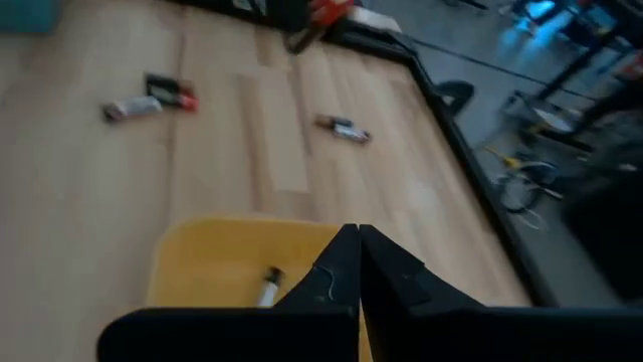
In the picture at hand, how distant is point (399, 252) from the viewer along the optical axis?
0.267 feet

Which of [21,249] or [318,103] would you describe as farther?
[318,103]

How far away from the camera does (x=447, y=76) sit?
9.188ft

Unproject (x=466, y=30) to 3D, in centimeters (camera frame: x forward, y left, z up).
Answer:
(375.3, -165.1, 177.9)

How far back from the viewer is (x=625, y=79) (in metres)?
2.42

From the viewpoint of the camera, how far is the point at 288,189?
337 mm

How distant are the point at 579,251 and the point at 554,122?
3.984 feet

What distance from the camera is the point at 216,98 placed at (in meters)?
0.37

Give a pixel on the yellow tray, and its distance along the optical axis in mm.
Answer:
[222, 263], 259 mm

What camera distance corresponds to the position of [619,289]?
1.85 m

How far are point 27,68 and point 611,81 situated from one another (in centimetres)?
370.6

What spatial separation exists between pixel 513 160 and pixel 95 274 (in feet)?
8.38

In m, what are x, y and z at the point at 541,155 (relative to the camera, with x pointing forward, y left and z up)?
(2.584, -1.732, 0.230)

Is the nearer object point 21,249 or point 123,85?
point 21,249

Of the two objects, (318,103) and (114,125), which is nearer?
(114,125)

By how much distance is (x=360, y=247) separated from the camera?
8.6cm

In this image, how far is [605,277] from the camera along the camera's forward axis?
192.6cm

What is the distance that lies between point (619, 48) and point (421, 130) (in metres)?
3.54
